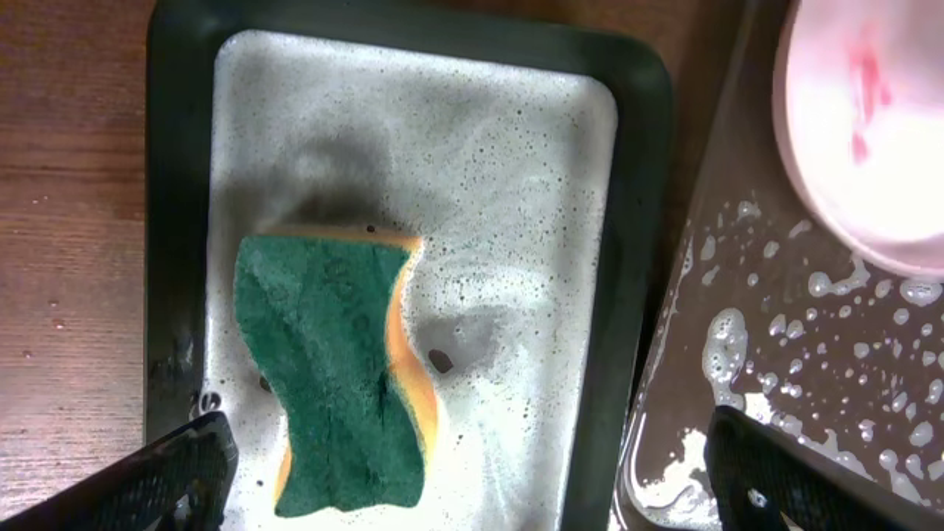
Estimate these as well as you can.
The move that takes the tool tip to the tray @ <546, 49>, in its own frame, is three centimetres right, seven centimetres up and sixteen centimetres forward.
From where the picture was taken, the sponge @ <316, 285> is about eighteen centimetres away.
With the gripper as reference, the sponge @ <316, 285> sits to the left.
